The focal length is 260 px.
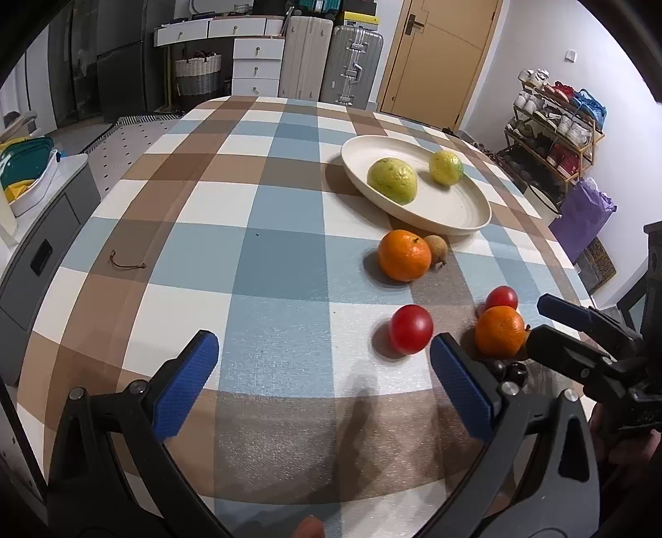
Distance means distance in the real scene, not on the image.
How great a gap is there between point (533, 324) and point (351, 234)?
8.36 inches

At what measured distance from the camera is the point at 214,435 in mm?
100

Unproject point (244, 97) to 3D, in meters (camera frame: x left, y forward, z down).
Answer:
(0.173, 0.450, -0.350)

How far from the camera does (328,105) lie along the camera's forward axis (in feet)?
1.581

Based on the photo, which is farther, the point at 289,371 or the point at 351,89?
the point at 351,89

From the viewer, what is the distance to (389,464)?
10.4cm

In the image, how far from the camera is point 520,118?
1206 mm

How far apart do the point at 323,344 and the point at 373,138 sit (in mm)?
285

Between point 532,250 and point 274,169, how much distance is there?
367 mm

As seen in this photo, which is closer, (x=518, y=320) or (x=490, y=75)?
(x=518, y=320)

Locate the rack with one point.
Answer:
(560,138)

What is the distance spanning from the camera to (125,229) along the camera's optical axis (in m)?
0.172

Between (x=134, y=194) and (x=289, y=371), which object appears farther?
(x=134, y=194)

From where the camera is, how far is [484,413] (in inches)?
2.39

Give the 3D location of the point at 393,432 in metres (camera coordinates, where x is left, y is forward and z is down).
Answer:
(-0.040, 0.118, 0.100)

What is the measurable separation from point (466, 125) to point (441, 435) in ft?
9.233

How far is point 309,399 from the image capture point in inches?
4.92

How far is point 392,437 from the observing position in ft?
0.379
